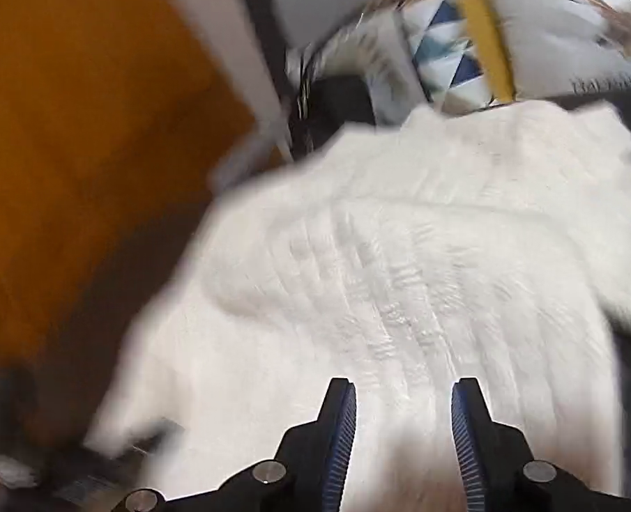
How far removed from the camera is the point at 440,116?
388 mm

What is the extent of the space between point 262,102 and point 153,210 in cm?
66.4

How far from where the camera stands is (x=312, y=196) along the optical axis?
393 millimetres

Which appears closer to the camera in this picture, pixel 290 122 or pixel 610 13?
pixel 610 13

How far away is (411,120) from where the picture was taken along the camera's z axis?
1.369ft

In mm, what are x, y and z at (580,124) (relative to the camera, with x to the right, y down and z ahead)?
(202, -108, 276)

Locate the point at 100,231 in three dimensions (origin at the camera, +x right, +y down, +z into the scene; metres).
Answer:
(-0.711, -0.083, 1.272)

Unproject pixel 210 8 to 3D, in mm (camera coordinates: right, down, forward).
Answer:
(-468, -976, 1476)

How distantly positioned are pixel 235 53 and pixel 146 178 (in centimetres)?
62.9

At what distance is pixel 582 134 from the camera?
10.54 inches

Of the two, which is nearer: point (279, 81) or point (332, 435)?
point (332, 435)

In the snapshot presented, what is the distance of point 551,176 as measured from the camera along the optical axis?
0.858 ft

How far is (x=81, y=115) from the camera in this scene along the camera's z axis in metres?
1.226

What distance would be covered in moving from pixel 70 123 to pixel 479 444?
148.2 cm

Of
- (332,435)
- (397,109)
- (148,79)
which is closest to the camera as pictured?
(332,435)

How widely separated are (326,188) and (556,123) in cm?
21.2

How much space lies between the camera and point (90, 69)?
48.81 inches

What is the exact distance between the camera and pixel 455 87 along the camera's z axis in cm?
79.8

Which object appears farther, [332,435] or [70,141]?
[70,141]

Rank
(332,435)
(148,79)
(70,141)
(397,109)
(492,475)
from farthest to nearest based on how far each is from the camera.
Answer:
1. (148,79)
2. (70,141)
3. (397,109)
4. (332,435)
5. (492,475)

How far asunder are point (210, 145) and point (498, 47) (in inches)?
46.56

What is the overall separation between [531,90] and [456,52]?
173 millimetres

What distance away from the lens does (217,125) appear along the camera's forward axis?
5.491 feet
